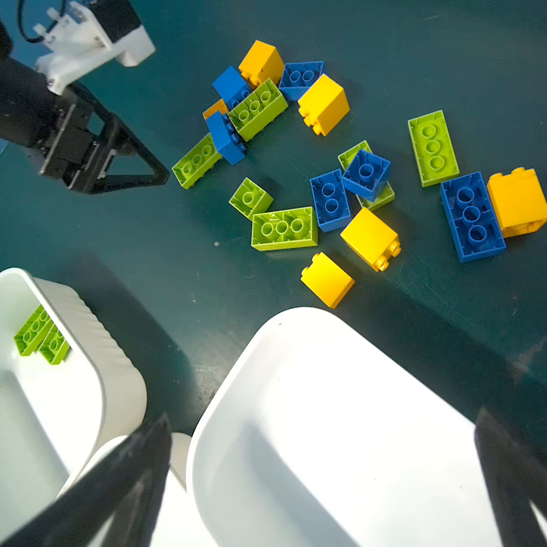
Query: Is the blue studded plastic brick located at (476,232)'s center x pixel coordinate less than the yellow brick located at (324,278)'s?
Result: No.
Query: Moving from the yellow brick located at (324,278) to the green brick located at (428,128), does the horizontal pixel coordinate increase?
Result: Yes.
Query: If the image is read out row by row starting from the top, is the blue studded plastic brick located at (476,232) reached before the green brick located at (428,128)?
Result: No.
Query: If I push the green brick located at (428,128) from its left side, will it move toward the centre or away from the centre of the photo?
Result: Away from the centre.
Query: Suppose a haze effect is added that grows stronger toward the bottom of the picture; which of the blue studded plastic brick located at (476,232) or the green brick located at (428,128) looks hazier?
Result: The blue studded plastic brick.
